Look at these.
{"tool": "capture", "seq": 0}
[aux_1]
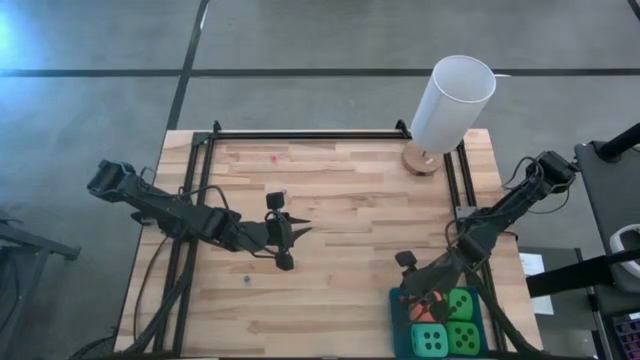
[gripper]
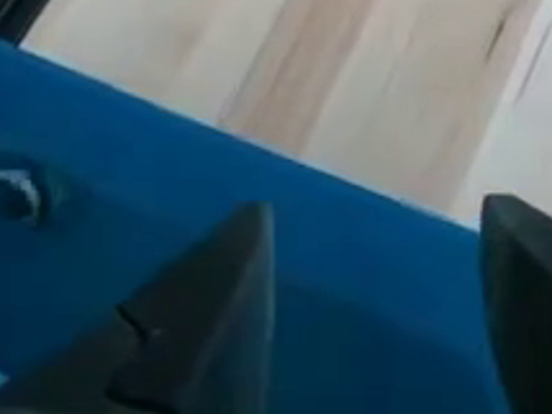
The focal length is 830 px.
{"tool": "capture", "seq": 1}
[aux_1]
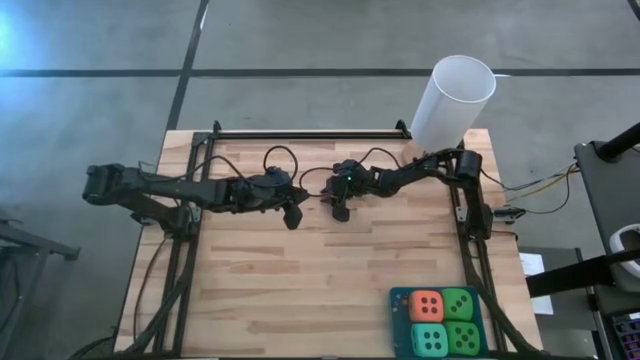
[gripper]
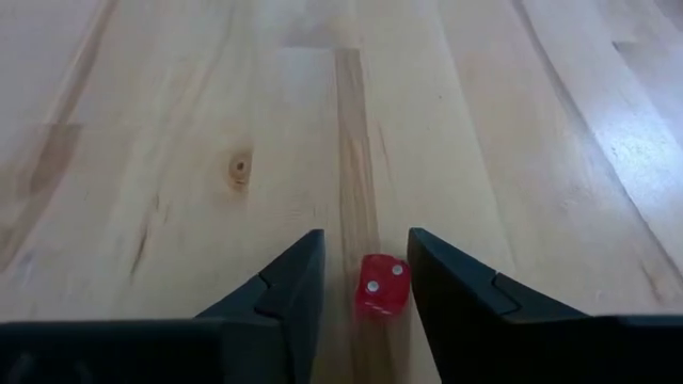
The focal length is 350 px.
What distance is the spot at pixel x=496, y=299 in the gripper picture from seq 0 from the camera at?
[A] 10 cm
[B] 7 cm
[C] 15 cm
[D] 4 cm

[A] 10 cm

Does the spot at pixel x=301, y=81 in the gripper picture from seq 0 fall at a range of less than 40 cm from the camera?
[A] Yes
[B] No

[A] Yes

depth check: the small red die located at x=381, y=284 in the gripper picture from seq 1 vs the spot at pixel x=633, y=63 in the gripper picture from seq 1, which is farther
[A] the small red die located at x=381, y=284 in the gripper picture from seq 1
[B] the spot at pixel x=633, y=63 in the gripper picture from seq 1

[B] the spot at pixel x=633, y=63 in the gripper picture from seq 1

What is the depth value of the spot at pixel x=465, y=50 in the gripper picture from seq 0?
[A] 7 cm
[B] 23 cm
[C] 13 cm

[B] 23 cm

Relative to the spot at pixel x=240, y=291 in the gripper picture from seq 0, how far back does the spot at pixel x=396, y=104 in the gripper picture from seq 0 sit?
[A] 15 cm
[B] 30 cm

[A] 15 cm

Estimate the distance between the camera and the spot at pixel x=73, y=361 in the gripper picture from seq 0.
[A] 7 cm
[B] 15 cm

[A] 7 cm

